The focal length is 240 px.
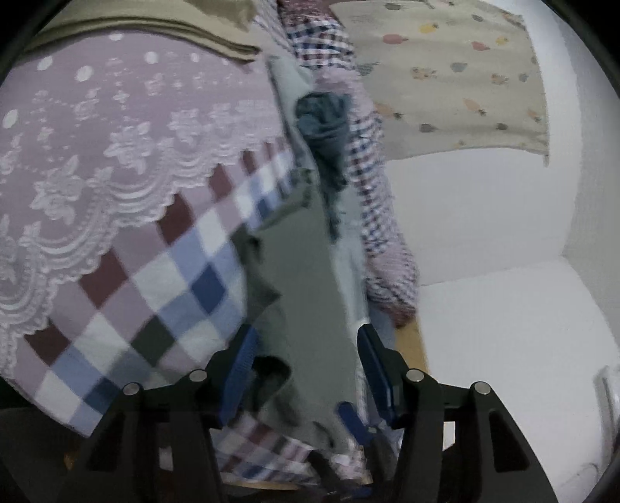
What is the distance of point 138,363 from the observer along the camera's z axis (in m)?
0.09

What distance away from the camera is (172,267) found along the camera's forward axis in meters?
0.10

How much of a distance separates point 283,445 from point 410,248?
1.66 m

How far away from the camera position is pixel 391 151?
1.20m

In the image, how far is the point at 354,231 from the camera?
829 mm

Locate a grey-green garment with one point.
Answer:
(305,279)

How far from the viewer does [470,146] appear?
3.520 ft

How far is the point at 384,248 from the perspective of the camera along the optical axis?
3.625ft

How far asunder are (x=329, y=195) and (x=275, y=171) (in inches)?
9.71

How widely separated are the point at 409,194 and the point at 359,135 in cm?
75.0

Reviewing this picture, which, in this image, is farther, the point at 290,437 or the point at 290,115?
the point at 290,115

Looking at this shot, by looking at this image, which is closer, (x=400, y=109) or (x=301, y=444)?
(x=301, y=444)

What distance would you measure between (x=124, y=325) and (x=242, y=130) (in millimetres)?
154

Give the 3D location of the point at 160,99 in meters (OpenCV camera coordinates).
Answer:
(-0.073, -0.085, 0.079)

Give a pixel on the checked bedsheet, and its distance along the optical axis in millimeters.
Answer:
(181, 271), 110 millimeters

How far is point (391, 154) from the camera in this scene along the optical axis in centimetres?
121.0

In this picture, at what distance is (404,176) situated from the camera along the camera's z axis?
1284mm

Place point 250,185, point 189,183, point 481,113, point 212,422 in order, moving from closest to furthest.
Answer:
1. point 212,422
2. point 189,183
3. point 250,185
4. point 481,113

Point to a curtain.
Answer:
(445, 77)

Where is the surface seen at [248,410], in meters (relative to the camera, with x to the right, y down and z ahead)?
(-0.042, 0.104, 0.150)
